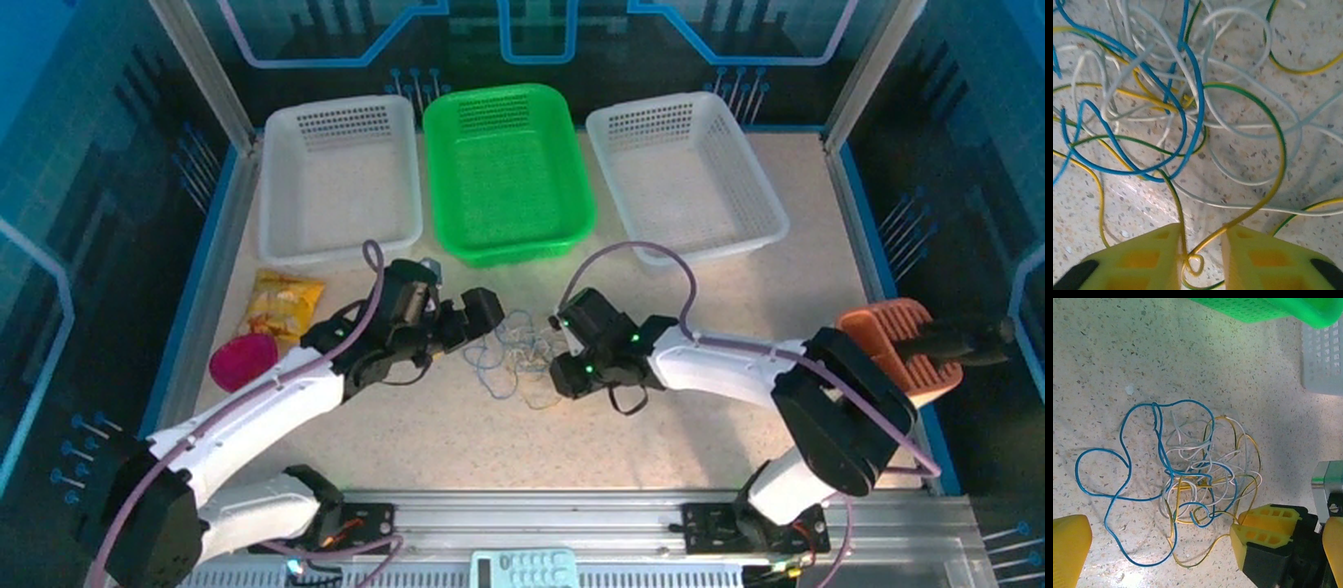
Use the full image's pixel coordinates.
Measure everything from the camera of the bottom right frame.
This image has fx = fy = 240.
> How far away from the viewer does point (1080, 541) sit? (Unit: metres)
0.089 metres
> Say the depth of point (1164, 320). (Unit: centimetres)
22.1 centimetres
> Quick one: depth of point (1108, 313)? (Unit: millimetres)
190 millimetres
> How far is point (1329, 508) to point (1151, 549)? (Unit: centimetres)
15.6 centimetres
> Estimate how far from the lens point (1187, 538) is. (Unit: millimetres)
243 millimetres
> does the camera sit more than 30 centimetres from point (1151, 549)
no
